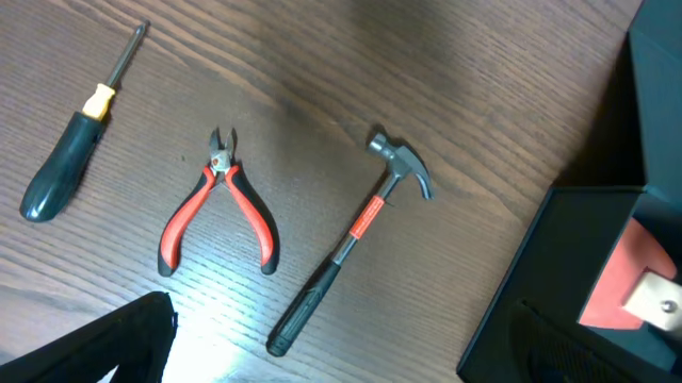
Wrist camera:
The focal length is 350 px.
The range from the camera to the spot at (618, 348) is 6.6 cm.
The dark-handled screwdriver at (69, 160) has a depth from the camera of 22.4 cm.
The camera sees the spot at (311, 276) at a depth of 26.7 cm.
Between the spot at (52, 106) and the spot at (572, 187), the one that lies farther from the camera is the spot at (572, 187).
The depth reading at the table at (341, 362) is 27.2 cm.
